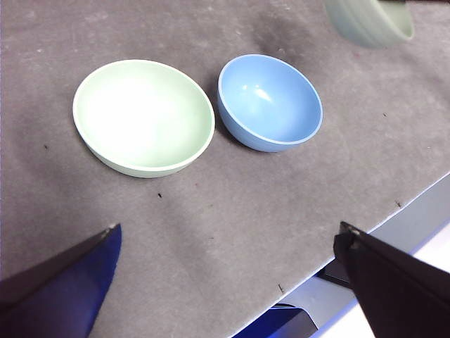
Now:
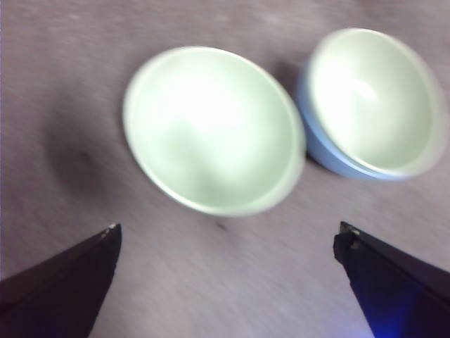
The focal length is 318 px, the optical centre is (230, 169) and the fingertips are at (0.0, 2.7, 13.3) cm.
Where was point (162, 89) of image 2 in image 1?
[105, 91]
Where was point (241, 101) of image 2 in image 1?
[172, 99]
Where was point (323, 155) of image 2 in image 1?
[238, 134]
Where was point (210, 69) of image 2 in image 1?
[145, 76]
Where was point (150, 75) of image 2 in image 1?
[93, 80]
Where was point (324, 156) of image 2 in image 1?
[239, 135]
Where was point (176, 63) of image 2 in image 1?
[115, 71]
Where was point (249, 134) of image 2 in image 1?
[180, 123]
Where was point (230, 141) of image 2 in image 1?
[166, 130]
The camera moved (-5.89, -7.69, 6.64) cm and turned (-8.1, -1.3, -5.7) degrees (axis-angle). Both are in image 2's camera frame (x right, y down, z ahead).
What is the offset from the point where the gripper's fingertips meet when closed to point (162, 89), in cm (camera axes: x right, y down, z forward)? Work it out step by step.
Match in image 1: (105, 91)
Lens distortion: small
Corrected for the turn = (105, 91) rotated by (8.1, 1.3, 5.7) degrees = (118, 30)
Disparity in y = 30 - 89 = -59 px
Pixels from centre = 30 - 169 = -139 px
Depth = (focal length * move down - pixels from centre * move ahead) / disparity = (318 * (-7.69) - (-139) * 6.64) / (-59) = (-2445.42 - (-922.96)) / (-59) = -1522.46 / (-59) = 25.8 cm
Right of the camera = (x - centre x) * depth / focal length = (162 - 230) * 25.8 / 318 = -5.5 cm
Down from the camera = (y - centre y) * depth / focal length = (89 - 169) * 25.8 / 318 = -6.5 cm
From the fingertips = (right, down, depth) - fingertips = (-5.5, -6.5, 25.8) - (0.0, 2.7, 13.3) = (-5.5, -9.2, 12.5) cm
Is that point where the fingertips would close? no
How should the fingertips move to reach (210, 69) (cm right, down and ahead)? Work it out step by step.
Match in image 1: (145, 76)
Lens distortion: small
Corrected for the turn = (145, 76) rotated by (8.1, 1.3, 5.7) degrees = (161, 17)
Disparity in y = 17 - 69 = -52 px
Pixels from centre = 17 - 169 = -152 px
Depth = (focal length * move down - pixels from centre * move ahead) / disparity = (318 * (-7.69) - (-152) * 6.64) / (-52) = (-2445.42 - (-1009.28)) / (-52) = -1436.14 / (-52) = 27.6 cm
Right of the camera = (x - centre x) * depth / focal length = (210 - 230) * 27.6 / 318 = -1.7 cm
Down from the camera = (y - centre y) * depth / focal length = (69 - 169) * 27.6 / 318 = -8.7 cm
From the fingertips = (right, down, depth) - fingertips = (-1.7, -8.7, 27.6) - (0.0, 2.7, 13.3) = (-1.7, -11.4, 14.3) cm
Is that point where the fingertips would close? no
